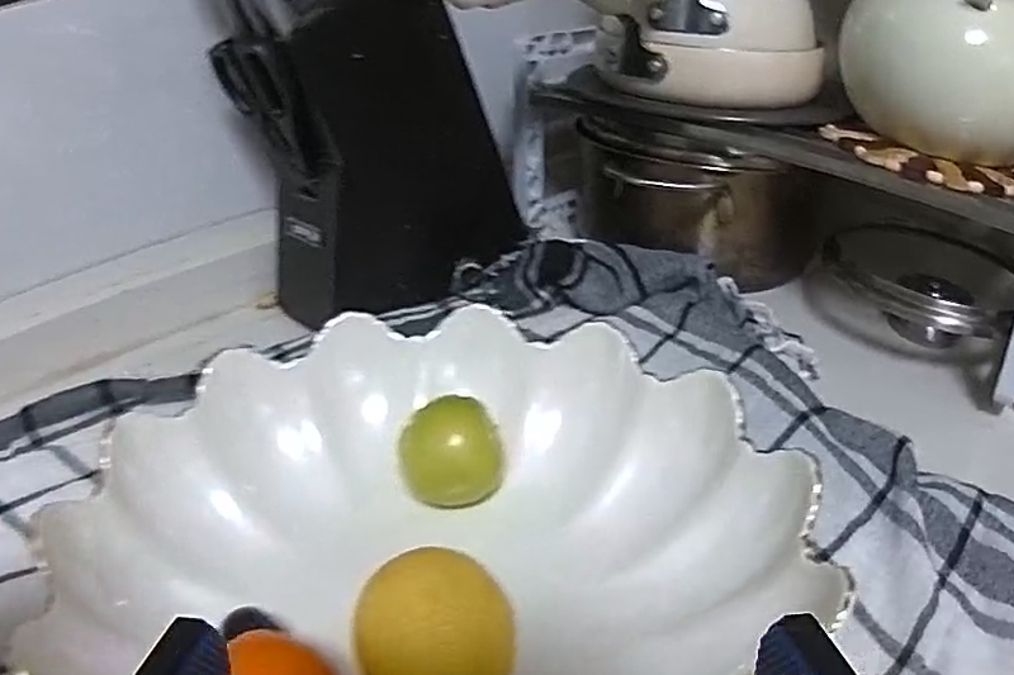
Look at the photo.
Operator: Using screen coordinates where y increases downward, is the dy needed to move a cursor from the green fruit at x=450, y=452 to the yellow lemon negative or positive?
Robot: Positive
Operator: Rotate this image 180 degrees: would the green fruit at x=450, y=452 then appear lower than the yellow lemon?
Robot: Yes
